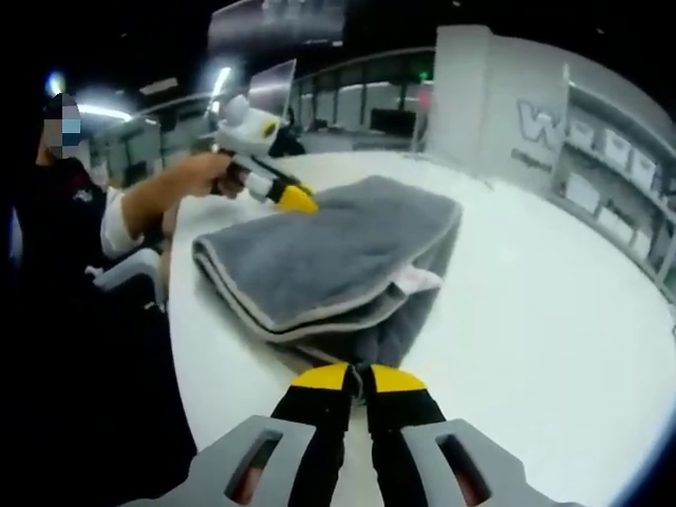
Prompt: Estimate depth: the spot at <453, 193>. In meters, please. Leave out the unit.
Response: 0.46

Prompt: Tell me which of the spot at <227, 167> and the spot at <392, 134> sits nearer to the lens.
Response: spot at <227, 167>

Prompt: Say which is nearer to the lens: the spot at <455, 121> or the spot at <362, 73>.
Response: spot at <455, 121>

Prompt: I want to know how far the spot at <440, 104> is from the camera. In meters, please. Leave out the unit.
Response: 2.08

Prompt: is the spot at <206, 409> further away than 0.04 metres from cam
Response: Yep

